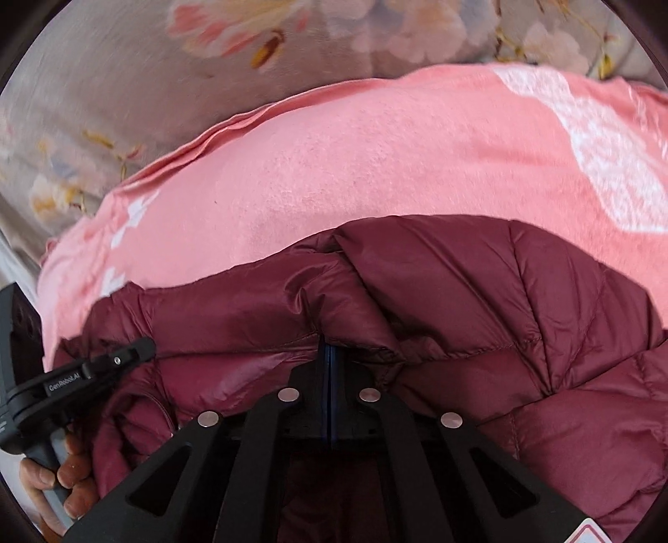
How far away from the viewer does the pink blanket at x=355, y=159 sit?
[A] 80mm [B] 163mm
B
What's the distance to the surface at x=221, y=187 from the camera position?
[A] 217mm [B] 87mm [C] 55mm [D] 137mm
A
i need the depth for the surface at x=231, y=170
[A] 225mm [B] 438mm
A
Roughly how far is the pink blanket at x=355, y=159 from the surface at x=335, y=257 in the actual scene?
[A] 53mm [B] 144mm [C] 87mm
C
